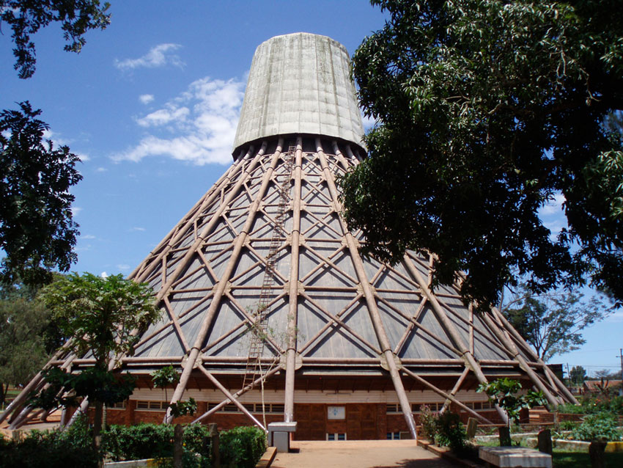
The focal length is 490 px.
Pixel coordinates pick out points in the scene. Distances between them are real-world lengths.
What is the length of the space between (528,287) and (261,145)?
2258 centimetres

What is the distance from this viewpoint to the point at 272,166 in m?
29.9

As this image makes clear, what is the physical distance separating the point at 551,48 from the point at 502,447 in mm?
8078

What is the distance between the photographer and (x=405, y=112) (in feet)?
41.0

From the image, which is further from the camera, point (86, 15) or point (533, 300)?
point (533, 300)

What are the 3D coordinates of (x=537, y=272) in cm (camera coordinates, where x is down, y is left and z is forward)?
(103, -607, 1324)

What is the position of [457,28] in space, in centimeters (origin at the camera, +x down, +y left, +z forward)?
(-457, -325, 1098)

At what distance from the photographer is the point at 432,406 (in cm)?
1984

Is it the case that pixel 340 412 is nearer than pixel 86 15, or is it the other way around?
pixel 86 15

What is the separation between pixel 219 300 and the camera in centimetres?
2144

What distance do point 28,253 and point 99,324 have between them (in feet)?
31.1

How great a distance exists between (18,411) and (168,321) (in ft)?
26.0

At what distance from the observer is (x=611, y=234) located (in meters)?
9.98

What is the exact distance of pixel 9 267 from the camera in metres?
11.2

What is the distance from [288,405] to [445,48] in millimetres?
12347

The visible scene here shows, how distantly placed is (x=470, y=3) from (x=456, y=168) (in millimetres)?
3707

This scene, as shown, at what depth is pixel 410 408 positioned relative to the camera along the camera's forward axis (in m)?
18.0

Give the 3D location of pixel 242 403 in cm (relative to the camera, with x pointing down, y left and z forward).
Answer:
(652, 263, 1897)

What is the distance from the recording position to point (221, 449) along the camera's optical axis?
35.0ft

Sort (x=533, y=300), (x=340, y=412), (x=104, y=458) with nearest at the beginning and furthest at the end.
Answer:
(x=104, y=458) → (x=340, y=412) → (x=533, y=300)

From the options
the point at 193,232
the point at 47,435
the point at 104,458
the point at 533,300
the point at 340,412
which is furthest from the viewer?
the point at 533,300

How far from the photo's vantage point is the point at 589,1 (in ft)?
29.3

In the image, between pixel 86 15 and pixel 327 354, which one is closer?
pixel 86 15
